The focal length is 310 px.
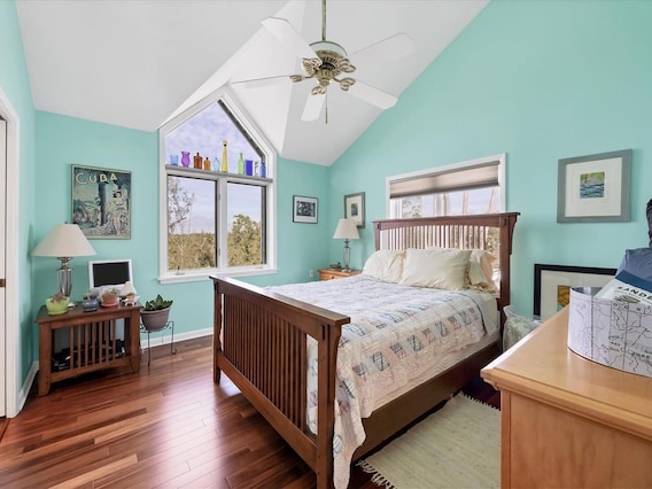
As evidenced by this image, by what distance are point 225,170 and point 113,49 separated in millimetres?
1617

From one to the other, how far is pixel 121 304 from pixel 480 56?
424 centimetres

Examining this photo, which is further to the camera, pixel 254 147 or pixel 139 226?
pixel 254 147

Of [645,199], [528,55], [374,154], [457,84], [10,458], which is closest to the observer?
[10,458]

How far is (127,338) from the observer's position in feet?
9.34

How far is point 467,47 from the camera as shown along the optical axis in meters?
3.26

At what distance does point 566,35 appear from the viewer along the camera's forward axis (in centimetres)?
259

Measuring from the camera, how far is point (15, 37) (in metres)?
2.19

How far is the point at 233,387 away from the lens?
258 centimetres

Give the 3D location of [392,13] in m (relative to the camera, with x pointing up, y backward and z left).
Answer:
(2.22, -2.98, -0.64)

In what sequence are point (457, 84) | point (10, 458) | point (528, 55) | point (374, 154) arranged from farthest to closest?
point (374, 154) → point (457, 84) → point (528, 55) → point (10, 458)

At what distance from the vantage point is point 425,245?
3.50 meters

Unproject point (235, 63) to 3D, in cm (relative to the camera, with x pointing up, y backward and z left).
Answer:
(199, -345, 99)

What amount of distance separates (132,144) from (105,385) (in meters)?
2.38

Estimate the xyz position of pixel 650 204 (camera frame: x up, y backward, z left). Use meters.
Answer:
(0.27, -2.09, -2.23)

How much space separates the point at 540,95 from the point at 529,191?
844 millimetres

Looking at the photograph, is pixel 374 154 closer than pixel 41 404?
No

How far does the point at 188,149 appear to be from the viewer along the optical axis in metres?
3.87

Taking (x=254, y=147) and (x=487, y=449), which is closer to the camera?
(x=487, y=449)

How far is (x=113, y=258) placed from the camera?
3278 millimetres

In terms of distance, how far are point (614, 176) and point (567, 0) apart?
5.09ft

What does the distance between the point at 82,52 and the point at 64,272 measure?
184cm

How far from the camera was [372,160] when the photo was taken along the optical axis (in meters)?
4.31
